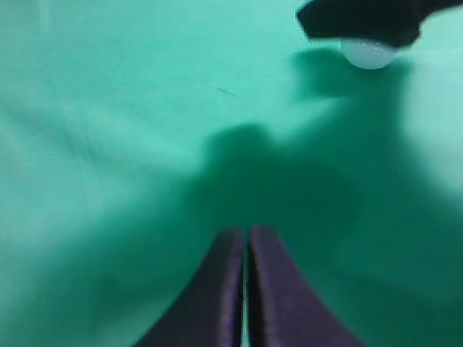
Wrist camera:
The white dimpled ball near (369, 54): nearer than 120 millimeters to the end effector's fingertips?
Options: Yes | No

No

